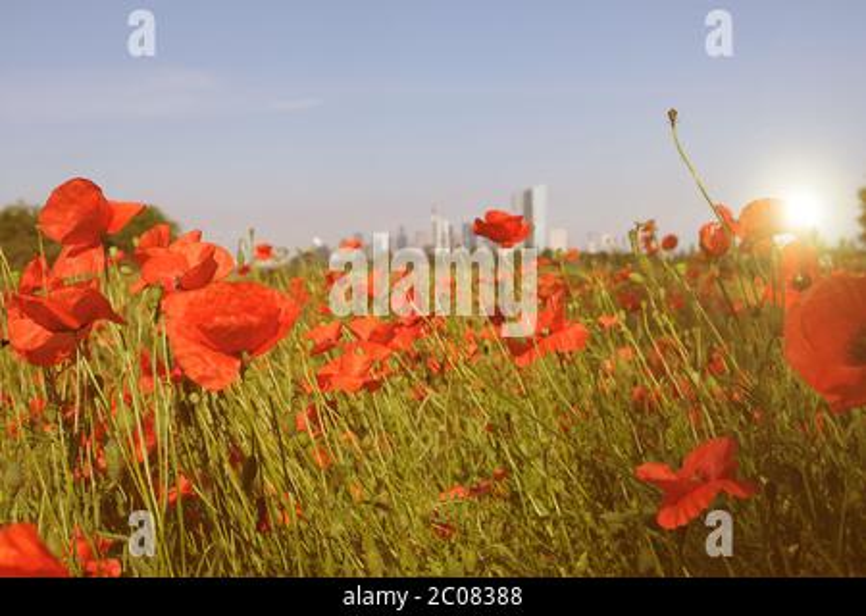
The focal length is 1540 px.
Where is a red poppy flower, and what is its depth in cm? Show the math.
Position in the image: (224, 328)
Opposite edges: (172, 347), (295, 303)
Apparent size = √((295 - 172)² + (347 - 303)²) = 131 px
Actual size ≈ 7.3 cm
Distance = focal length · actual size / apparent size = 1540 · 7.3 / 131 = 85.8 cm
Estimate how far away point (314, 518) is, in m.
0.99
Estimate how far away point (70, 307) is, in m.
0.91
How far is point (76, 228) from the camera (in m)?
0.94
